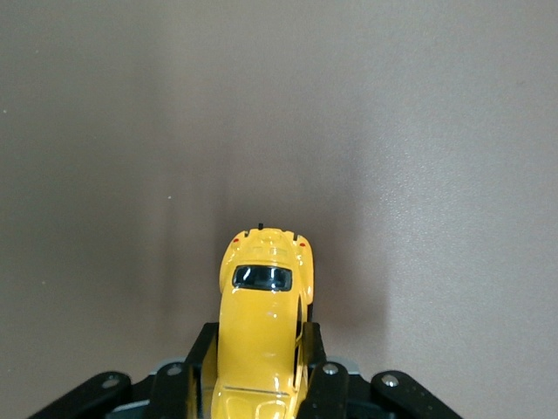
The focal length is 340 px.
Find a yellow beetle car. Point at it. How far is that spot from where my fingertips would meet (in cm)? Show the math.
Where the fingertips would meet: at (260, 341), depth ~ 16.4 cm
Yellow beetle car: at (266, 275), depth ~ 14.0 cm
Forward = object depth - fingertip depth = 14.0 - 16.4 = -2.4 cm
Right of the fingertips ~ 0.4 cm
Down from the fingertips ~ -3.7 cm
Distance = sqrt(forward**2 + right**2 + down**2) = sqrt((-2.4)**2 + 0.4**2 + (-3.7)**2) = 4.4 cm
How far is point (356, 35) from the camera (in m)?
0.168
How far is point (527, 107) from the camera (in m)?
0.156
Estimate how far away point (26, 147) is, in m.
0.196
